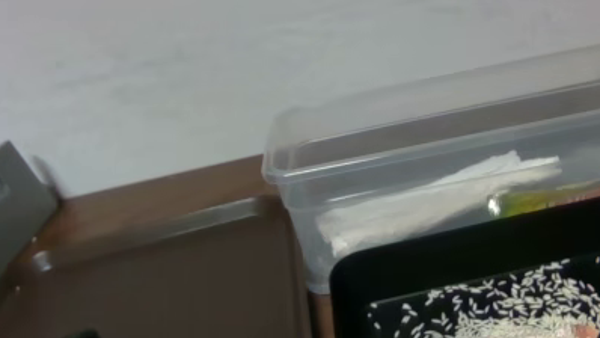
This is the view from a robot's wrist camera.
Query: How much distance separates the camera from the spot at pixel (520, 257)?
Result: 32.9 cm
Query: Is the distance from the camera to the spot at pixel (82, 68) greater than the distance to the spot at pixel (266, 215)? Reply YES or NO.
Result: YES
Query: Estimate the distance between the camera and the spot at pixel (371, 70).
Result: 58.5 cm
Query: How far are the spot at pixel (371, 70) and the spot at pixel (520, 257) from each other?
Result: 32.0 cm
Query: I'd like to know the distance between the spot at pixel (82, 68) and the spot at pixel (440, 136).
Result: 41.4 cm
